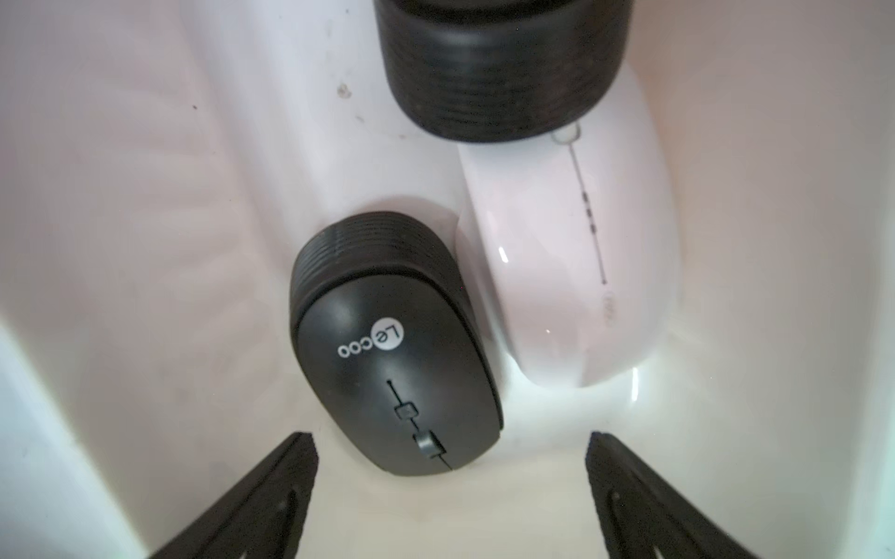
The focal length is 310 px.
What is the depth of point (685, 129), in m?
0.086
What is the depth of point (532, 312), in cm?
9.2
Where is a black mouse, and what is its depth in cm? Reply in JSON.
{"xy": [392, 368], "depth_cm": 9.5}
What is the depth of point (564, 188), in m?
0.084
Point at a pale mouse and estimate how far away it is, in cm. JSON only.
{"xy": [571, 270], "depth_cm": 8.8}
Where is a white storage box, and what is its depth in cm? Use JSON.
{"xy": [97, 242], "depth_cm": 7.0}
